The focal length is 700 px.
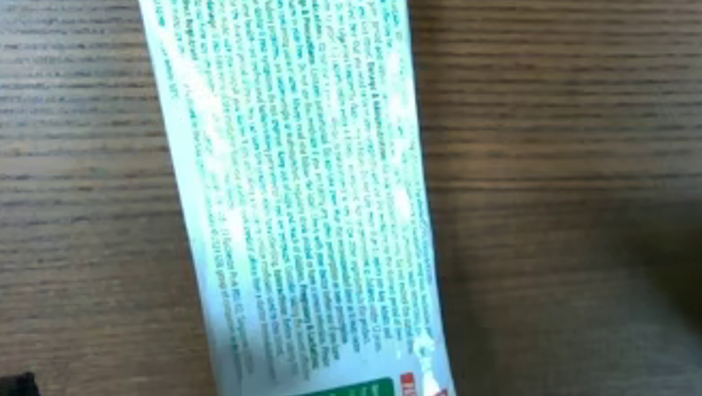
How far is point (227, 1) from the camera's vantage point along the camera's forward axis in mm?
129

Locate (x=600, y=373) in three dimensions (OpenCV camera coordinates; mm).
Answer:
(66, 46, 182)

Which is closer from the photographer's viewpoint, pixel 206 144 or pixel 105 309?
pixel 206 144

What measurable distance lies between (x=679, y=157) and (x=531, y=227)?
0.04 meters

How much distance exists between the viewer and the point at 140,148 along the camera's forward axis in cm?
16.2

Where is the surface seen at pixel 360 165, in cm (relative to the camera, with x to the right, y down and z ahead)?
(0.2, -0.6, 13.4)

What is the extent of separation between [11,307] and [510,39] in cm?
13.3

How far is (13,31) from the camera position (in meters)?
0.15

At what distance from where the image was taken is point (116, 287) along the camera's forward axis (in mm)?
167

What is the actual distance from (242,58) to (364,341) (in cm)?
6.0

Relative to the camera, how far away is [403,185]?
136 millimetres

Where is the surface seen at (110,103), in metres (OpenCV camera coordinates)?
(-0.055, -0.022, 0.160)

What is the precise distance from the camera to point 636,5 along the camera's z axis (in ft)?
0.54

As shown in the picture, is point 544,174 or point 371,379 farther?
point 544,174

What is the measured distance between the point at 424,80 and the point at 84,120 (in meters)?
0.08

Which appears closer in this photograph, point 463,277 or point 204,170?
point 204,170

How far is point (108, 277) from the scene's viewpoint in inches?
6.56

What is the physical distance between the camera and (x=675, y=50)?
0.17 m

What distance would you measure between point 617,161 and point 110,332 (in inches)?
5.15

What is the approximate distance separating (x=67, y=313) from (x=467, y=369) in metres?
0.10

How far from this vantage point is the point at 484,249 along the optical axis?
0.567 feet
